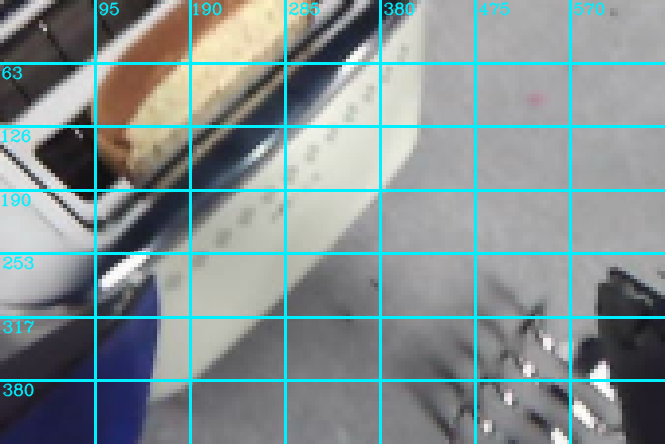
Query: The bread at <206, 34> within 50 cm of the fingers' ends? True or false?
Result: True.
